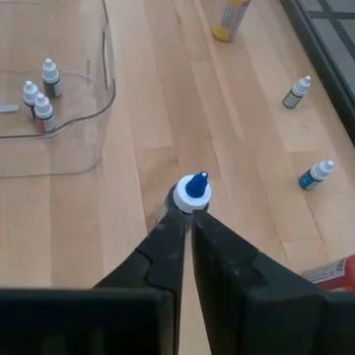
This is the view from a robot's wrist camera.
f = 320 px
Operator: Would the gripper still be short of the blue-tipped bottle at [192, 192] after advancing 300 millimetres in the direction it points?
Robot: nope
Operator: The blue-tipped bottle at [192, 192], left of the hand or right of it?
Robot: right
